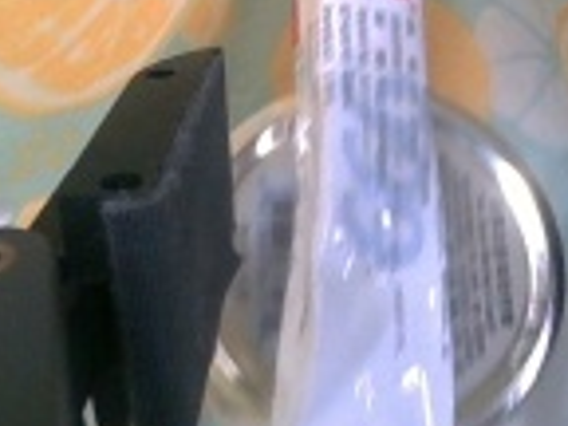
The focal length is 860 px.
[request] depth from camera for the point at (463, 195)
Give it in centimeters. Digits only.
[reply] 15.5
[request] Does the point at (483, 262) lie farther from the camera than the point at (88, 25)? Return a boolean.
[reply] false
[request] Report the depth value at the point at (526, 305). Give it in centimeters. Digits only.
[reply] 15.0
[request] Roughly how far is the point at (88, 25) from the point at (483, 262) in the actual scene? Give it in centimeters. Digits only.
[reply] 9.7
